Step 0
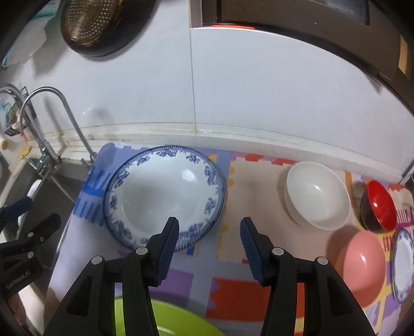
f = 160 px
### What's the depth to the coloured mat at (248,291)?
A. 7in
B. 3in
A. 7in

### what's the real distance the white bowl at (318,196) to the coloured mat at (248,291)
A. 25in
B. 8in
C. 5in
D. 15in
B. 8in

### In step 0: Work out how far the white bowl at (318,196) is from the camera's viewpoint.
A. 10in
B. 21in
A. 10in

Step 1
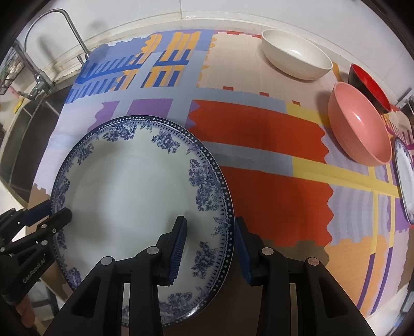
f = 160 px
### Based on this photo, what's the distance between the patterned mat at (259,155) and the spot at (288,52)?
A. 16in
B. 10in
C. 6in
B. 10in

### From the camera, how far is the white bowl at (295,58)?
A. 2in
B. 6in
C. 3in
B. 6in

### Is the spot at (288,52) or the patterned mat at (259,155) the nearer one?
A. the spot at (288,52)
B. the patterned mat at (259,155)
B. the patterned mat at (259,155)

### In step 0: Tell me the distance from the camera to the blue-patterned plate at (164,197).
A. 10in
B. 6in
A. 10in

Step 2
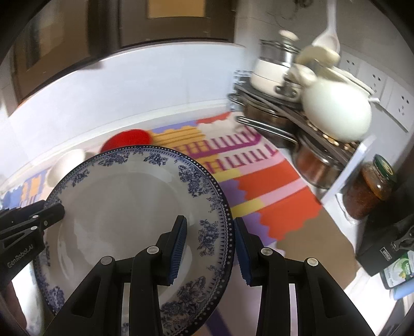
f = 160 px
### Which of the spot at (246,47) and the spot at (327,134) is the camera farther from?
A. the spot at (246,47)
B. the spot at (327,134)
A. the spot at (246,47)

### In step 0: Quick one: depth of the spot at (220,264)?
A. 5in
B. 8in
B. 8in

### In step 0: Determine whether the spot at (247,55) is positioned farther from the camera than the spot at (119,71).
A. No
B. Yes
A. No

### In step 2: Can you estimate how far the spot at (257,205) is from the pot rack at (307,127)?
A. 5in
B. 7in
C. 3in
B. 7in

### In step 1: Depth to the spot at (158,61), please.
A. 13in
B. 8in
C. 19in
B. 8in

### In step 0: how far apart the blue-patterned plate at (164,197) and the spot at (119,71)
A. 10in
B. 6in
A. 10in

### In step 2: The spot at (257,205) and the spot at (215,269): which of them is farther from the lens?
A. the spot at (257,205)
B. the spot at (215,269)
A. the spot at (257,205)

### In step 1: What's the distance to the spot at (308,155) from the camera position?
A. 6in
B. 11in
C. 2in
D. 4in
A. 6in

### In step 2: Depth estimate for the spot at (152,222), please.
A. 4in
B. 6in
B. 6in

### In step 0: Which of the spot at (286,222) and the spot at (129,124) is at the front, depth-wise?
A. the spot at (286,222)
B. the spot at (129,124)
A. the spot at (286,222)

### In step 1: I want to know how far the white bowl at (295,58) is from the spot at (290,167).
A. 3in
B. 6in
B. 6in

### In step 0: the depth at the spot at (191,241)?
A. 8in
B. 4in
A. 8in

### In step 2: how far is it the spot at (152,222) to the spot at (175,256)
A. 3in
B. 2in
A. 3in

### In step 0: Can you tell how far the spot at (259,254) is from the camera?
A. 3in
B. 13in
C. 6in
A. 3in

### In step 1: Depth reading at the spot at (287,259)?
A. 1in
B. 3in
B. 3in

